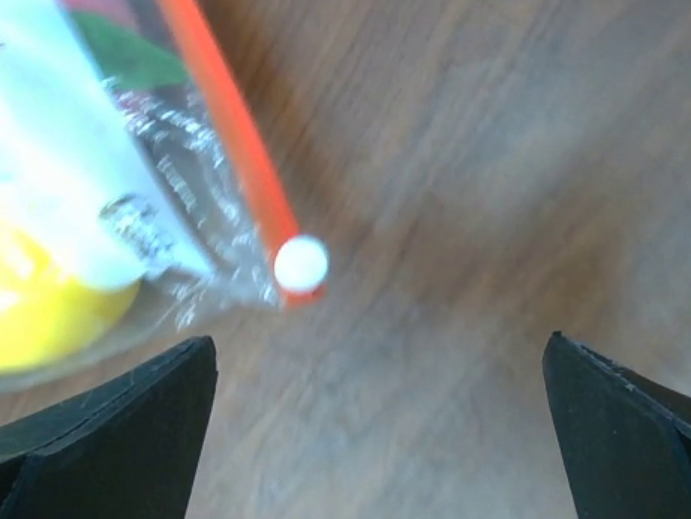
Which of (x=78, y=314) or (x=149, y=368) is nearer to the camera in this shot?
(x=149, y=368)

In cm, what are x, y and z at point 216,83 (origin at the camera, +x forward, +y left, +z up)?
(18.9, 4.0, 5.5)

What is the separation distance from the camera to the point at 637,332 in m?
0.182

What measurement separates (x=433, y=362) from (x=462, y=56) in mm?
104

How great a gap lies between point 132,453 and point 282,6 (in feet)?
0.541

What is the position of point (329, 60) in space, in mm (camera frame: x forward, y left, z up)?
(208, 5, 69)

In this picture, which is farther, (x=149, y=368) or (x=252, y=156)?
(x=252, y=156)

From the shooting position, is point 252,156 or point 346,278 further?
point 346,278

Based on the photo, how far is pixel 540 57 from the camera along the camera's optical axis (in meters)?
0.183

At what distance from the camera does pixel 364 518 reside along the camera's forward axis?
225 millimetres

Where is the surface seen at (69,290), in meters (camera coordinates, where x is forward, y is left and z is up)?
(0.194, 0.088, -0.010)

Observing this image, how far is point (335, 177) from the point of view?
8.36 inches

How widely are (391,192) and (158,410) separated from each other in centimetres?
11.8

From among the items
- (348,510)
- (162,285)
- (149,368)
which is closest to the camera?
(149,368)

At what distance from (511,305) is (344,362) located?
0.066 metres

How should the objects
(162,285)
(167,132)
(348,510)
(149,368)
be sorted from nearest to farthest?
(149,368)
(167,132)
(162,285)
(348,510)

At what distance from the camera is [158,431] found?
0.112 m

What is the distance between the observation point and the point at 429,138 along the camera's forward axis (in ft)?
0.651

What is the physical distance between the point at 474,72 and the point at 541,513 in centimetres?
15.3

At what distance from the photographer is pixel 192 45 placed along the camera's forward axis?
0.190 meters

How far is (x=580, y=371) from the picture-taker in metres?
0.119

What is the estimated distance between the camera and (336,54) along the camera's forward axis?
207 millimetres

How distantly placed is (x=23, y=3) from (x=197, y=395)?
0.124 metres
